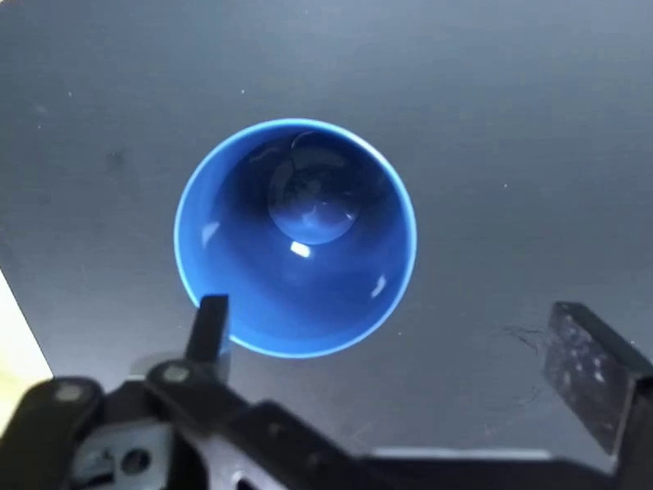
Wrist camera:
### Distance, pixel (x=578, y=170) to pixel (x=6, y=475)?
[1] 22.4 cm [2] 37.0 cm [3] 13.5 cm
[2]

### What's the length of the vector from pixel (x=609, y=389) to pixel (x=598, y=205)?
[1] 27.9 cm [2] 56.9 cm
[1]

### How far does pixel (x=402, y=46) sit from pixel (x=421, y=119)?
[1] 11.4 cm [2] 18.1 cm [3] 7.2 cm [4] 4.5 cm
[4]

